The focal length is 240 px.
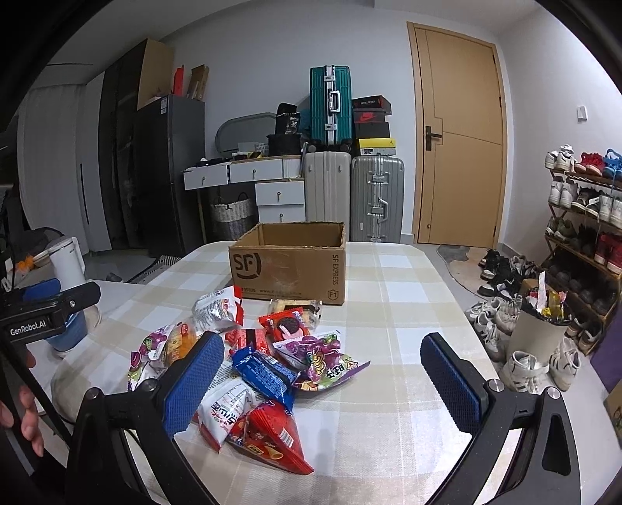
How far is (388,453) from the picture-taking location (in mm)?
173

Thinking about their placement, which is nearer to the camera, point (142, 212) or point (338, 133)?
point (338, 133)

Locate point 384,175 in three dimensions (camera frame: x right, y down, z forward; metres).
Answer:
(0.419, -0.630, 1.493)

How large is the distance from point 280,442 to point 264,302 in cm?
29.4

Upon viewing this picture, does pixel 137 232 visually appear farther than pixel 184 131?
Yes

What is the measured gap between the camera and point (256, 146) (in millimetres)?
1715

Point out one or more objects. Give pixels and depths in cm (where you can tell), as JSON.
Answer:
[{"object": "white packet", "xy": [228, 408], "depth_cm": 17.9}, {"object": "open cardboard box", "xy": [290, 264], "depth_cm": 38.4}, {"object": "blue packet", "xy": [264, 371], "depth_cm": 21.1}, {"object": "flat pale packet", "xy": [296, 305]}, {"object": "table", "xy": [397, 323], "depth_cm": 36.3}, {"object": "purple grape packet", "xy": [319, 357], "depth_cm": 26.3}]

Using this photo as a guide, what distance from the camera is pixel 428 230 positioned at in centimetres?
210.2

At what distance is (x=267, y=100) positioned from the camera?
5.664ft

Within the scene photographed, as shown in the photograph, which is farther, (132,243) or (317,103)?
(132,243)

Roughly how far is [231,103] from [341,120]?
3.844 feet

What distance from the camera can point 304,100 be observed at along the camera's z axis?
5.588 ft

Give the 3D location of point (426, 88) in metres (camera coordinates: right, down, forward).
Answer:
(0.932, -1.620, 1.532)

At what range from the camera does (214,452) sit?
0.541 feet

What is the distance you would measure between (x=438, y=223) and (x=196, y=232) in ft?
7.42

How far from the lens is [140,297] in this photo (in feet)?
1.38

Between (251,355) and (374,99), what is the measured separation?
1.83 meters

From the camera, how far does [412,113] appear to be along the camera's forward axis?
1.66m
